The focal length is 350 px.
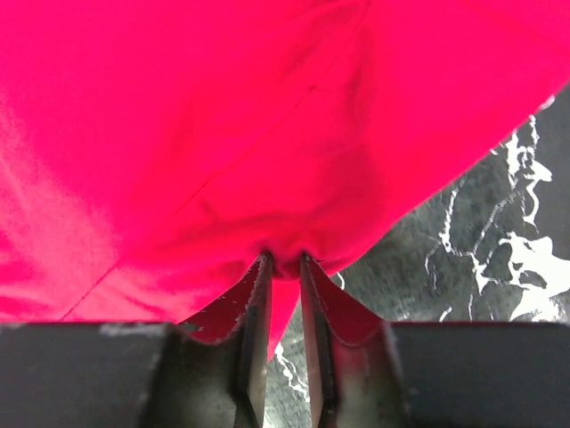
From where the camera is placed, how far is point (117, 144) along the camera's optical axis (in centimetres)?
13.0

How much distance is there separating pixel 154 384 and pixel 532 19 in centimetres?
13.7

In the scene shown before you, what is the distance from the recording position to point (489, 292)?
6.10 inches

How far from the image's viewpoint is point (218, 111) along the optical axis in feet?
0.408

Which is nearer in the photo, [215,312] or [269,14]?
[215,312]

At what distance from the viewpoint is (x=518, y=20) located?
10.6cm

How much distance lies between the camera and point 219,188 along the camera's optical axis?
0.134 meters

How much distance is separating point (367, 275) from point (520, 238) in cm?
6.5

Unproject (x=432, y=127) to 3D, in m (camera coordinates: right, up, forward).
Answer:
(0.050, 0.031, 0.120)

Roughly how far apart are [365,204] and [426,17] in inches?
2.51

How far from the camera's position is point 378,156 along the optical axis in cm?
12.6

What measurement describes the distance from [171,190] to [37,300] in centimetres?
8.6

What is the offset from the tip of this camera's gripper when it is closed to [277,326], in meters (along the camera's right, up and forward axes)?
(-0.003, -0.031, 0.013)

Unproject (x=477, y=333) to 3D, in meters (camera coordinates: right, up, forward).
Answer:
(0.018, -0.011, 0.033)

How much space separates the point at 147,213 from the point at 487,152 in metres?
0.130

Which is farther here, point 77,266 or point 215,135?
point 77,266

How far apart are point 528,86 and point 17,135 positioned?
18.3 cm

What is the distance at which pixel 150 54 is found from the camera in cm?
11.8

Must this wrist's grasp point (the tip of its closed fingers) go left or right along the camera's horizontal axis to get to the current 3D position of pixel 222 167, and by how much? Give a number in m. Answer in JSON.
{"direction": "left", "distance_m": 0.023}

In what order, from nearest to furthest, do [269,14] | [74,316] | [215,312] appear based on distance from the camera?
[215,312] → [269,14] → [74,316]

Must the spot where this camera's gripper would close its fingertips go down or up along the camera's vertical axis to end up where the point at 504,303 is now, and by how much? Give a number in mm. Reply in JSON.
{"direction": "down", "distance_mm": 20}

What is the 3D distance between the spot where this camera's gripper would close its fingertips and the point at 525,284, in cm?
10.7

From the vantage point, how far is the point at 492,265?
150 mm

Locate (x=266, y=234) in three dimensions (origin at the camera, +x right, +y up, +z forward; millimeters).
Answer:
(-9, -6, 139)

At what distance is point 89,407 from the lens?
29 mm

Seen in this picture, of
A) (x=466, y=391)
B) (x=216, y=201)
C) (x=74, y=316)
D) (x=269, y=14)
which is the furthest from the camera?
(x=74, y=316)

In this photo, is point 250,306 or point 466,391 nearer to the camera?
point 466,391
